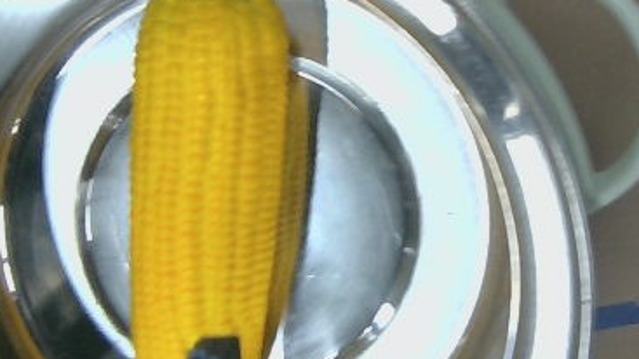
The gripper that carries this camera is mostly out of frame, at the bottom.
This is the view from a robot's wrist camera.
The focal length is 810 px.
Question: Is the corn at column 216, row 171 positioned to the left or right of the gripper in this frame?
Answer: Left

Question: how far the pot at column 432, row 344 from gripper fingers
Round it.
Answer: 14cm

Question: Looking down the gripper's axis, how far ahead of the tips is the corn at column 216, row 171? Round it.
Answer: 10cm

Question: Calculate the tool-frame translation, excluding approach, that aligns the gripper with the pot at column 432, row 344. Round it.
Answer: 1cm to the left; 6cm down

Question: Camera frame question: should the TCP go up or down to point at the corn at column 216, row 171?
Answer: Up

